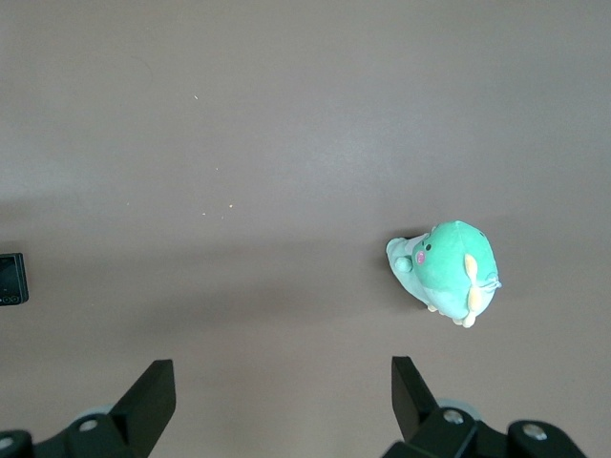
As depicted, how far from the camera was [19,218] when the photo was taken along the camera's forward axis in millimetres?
594

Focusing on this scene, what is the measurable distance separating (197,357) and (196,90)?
1.431 ft

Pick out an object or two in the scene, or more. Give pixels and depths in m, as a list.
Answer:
- dinosaur (446, 271): 0.429 m

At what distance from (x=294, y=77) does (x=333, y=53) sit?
0.071 metres

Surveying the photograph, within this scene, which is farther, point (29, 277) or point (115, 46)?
point (29, 277)

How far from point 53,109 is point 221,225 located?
0.318 metres

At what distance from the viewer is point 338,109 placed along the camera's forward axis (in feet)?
1.900

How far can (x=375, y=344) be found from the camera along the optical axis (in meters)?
0.620

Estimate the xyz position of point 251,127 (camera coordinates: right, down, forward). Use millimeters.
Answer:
(-88, -163, 581)

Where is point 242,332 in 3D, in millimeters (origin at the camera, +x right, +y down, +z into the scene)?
(-108, 171, 617)

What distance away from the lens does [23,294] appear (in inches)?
23.45

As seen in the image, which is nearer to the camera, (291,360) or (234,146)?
(234,146)

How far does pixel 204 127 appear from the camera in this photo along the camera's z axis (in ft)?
1.905

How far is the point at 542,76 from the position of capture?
1.885 ft

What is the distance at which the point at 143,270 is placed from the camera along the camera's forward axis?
0.605m

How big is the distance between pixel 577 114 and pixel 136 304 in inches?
30.56

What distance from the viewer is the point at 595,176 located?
0.591m

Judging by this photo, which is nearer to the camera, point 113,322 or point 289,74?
point 289,74
